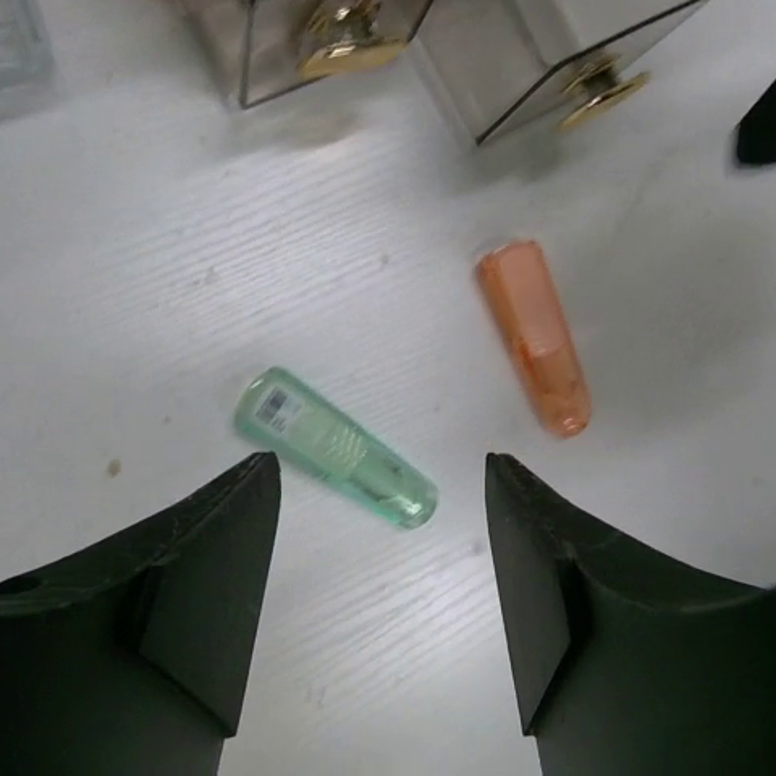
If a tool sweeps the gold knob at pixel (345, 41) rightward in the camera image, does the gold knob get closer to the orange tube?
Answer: Yes.
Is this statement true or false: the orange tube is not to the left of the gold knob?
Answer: True.
